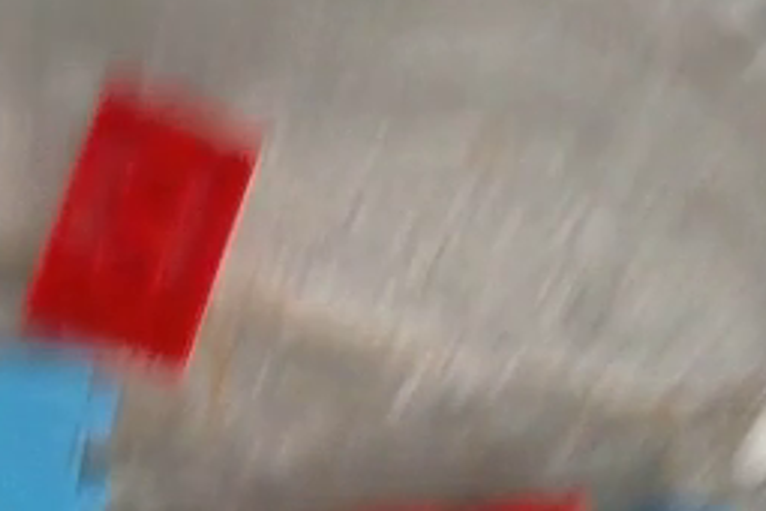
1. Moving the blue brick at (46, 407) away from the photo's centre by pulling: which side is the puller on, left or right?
left
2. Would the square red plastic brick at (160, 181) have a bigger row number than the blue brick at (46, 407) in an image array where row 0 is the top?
no
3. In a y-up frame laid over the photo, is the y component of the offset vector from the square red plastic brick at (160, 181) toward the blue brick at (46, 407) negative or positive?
negative
